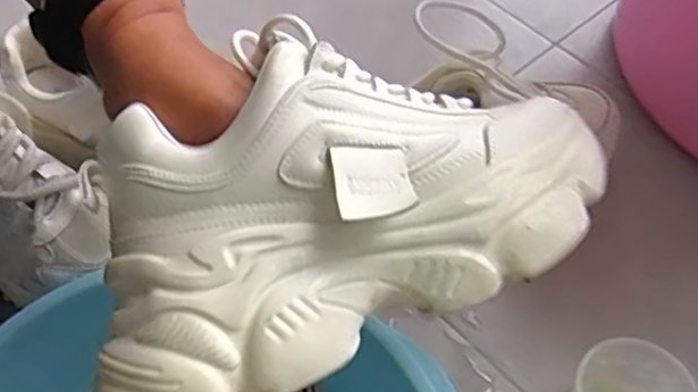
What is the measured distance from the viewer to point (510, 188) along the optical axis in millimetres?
293

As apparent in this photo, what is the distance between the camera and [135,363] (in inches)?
9.84

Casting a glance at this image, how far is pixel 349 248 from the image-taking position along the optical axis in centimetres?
27.7

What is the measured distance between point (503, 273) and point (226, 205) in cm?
11.5

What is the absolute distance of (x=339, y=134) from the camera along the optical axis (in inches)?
10.91

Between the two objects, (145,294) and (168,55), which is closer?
(145,294)

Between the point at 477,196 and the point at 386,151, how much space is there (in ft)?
0.140

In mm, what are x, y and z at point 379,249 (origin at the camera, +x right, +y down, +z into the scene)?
(12, 22, 279)

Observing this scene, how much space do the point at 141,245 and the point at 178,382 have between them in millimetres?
57

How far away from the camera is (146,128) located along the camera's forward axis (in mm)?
275

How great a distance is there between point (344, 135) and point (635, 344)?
0.936ft

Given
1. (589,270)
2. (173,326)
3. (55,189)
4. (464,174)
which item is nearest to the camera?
(173,326)

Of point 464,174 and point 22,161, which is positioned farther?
point 22,161

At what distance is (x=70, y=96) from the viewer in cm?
47.9

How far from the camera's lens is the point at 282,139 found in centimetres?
27.2

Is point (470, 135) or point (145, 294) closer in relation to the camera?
point (145, 294)

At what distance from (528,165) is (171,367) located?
0.556 feet

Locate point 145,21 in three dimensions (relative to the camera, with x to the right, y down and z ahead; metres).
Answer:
(-0.089, -0.076, 0.304)

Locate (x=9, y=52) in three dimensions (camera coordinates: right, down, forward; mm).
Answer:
(-237, -99, 480)

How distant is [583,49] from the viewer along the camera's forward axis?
2.228 feet

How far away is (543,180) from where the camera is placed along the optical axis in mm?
298

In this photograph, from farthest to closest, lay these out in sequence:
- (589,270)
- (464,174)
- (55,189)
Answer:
1. (589,270)
2. (55,189)
3. (464,174)

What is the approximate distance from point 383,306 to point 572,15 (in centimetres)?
52.7
